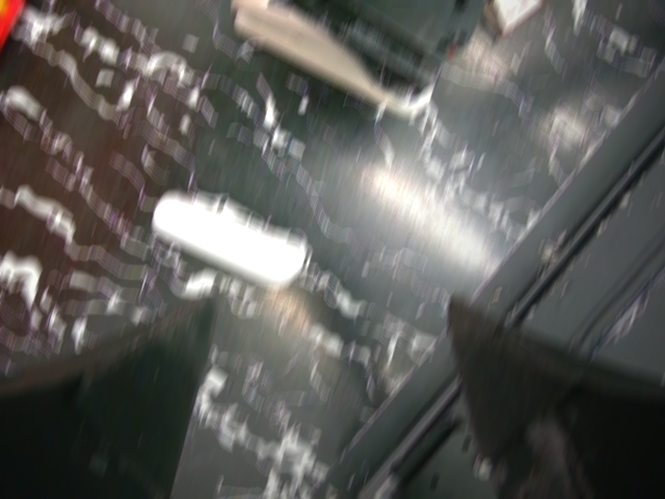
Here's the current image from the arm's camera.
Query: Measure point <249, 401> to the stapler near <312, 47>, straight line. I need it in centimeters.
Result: about 26.8 cm
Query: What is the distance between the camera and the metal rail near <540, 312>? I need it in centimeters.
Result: about 32.3 cm
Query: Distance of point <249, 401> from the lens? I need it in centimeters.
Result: about 32.4 cm
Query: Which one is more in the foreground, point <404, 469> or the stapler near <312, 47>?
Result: the stapler near <312, 47>
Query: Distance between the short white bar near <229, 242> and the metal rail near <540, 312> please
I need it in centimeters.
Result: about 24.7 cm
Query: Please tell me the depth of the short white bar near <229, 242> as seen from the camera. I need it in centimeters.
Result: about 26.5 cm
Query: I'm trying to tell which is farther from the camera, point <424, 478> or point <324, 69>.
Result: point <424, 478>
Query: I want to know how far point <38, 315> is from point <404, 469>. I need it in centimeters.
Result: about 31.9 cm
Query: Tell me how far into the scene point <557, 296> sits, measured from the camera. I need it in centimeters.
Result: about 32.2 cm
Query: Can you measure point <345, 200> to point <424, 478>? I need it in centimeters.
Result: about 23.4 cm
